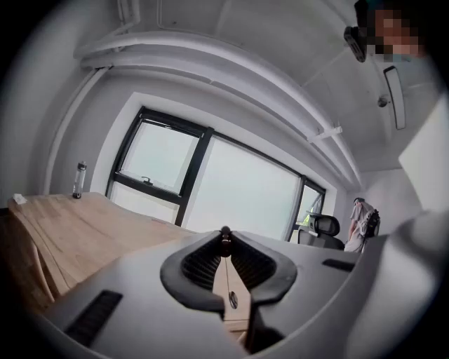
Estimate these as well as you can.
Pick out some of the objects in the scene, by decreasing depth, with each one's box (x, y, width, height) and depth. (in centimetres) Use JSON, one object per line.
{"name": "black framed window", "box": [290, 178, 36, 65], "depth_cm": 182.5}
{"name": "black framed window", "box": [106, 107, 219, 134], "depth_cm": 110.0}

